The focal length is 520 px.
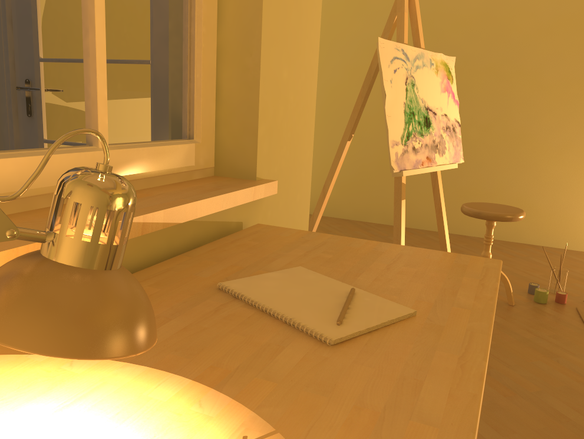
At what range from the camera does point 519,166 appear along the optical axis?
4.44 metres

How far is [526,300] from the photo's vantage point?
313cm

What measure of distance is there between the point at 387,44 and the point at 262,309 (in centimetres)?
233

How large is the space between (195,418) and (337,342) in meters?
0.27

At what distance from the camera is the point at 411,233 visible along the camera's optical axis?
4668 mm

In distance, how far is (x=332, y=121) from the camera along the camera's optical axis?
5.03m

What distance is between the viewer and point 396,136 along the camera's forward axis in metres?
2.89

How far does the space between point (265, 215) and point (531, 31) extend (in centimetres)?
360

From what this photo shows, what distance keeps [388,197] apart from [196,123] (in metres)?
3.66

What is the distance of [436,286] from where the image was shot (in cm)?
106

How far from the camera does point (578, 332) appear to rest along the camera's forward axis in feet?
8.84

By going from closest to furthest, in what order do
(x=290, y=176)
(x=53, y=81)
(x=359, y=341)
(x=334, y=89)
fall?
(x=359, y=341), (x=53, y=81), (x=290, y=176), (x=334, y=89)

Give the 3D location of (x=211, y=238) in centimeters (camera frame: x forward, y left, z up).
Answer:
(137, 21, -5)

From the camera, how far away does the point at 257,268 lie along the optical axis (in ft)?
3.66

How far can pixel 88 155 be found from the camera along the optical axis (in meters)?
1.10

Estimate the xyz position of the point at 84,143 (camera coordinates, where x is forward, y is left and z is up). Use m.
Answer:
(1.13, 0.45, 0.16)

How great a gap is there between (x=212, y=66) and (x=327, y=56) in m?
3.66

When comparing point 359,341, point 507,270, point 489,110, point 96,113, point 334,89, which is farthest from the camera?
point 334,89

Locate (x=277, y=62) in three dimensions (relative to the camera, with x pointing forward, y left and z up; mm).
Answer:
(1590, 45, 475)

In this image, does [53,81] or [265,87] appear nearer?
[53,81]

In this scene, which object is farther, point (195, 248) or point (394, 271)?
point (195, 248)

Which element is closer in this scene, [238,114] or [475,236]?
[238,114]

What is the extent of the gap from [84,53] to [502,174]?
4.08m
